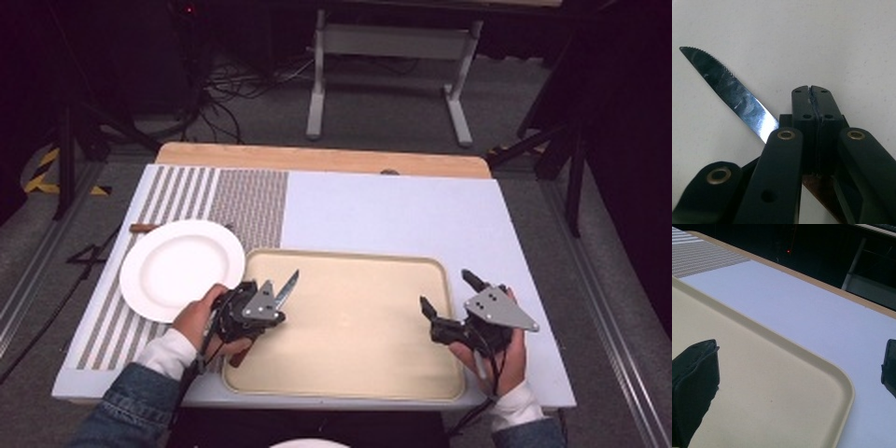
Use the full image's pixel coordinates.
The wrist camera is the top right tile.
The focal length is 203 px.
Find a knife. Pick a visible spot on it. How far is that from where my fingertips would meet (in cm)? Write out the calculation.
Where the fingertips would meet: pixel (814, 123), depth ~ 11.2 cm
Knife: pixel (731, 91), depth ~ 12.0 cm
Forward = object depth - fingertip depth = 12.0 - 11.2 = 0.8 cm
Right of the fingertips ~ -4.9 cm
Down from the fingertips ~ -1.8 cm
Total distance = sqrt(forward**2 + right**2 + down**2) = sqrt(0.8**2 + (-4.9)**2 + (-1.8)**2) = 5.3 cm
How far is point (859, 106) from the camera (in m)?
0.105
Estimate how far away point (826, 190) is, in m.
0.086
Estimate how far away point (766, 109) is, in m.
0.106
